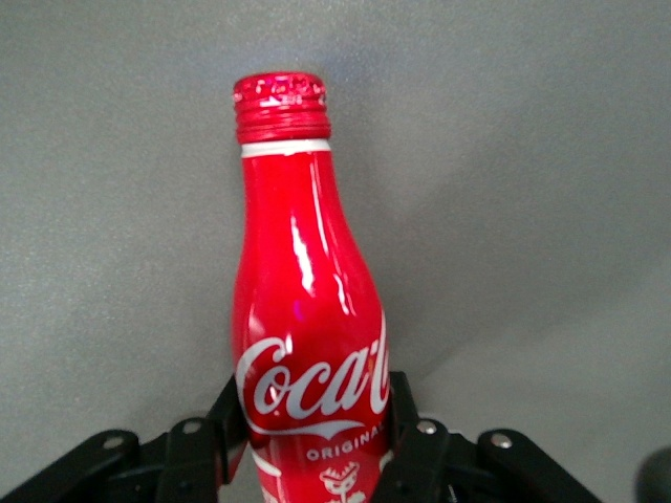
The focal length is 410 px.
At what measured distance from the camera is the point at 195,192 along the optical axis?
0.142 metres

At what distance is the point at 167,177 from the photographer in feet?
0.460

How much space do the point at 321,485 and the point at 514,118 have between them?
0.465ft

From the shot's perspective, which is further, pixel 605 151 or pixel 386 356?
pixel 605 151

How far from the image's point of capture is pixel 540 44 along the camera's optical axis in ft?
0.482

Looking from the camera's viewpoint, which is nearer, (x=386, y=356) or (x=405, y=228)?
(x=386, y=356)

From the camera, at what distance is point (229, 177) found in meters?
0.143

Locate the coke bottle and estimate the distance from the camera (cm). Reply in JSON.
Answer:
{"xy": [307, 346], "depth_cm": 10.7}

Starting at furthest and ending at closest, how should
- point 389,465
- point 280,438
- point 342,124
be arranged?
point 342,124 → point 280,438 → point 389,465

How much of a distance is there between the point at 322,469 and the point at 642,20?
193 mm

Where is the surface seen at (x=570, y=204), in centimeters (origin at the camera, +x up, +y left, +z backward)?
(1.9, -9.3, -16.1)

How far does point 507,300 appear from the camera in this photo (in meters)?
0.166

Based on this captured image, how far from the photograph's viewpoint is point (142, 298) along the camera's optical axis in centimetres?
14.8

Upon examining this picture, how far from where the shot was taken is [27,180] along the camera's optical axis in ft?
0.443

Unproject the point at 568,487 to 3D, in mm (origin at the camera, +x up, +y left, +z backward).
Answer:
(-48, -47, -82)

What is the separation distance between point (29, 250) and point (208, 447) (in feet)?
0.326

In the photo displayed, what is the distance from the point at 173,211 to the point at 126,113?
0.116 ft

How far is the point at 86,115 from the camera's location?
0.437ft
